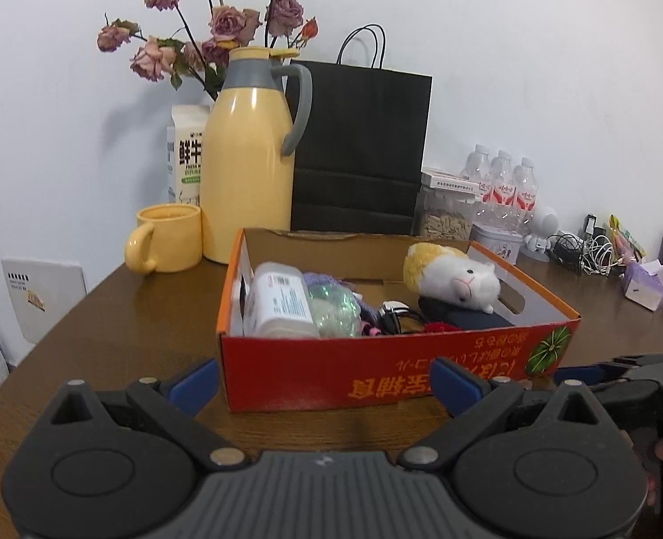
1. How far from the camera would you say the spot at pixel (508, 278) is? Answer in meters.
Maybe 0.37 meters.
2. I want to know how far the spot at pixel (419, 187) is from the camera. Answer in meters.
Roughly 0.57 meters.
3. Report the depth value at the spot at pixel (494, 385). Answer in meters.
0.10 meters or so.
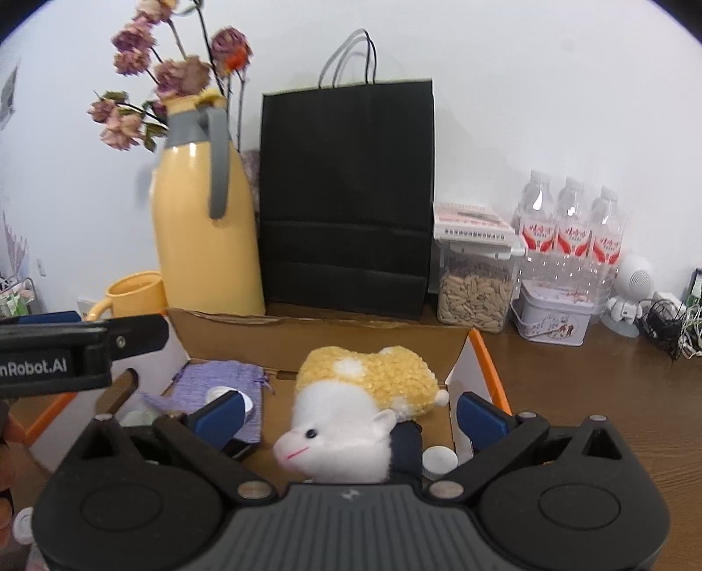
4. How far from the camera would you say the spot at pixel (478, 361) is? Answer in meters.
Maybe 0.25 meters.
5. I want to know how far the spot at pixel (328, 357) is from the camera. Answer in meters.
Roughly 0.22 meters.
6. Report the depth value at the spot at pixel (282, 312). Answer in meters.
0.48 meters or so.
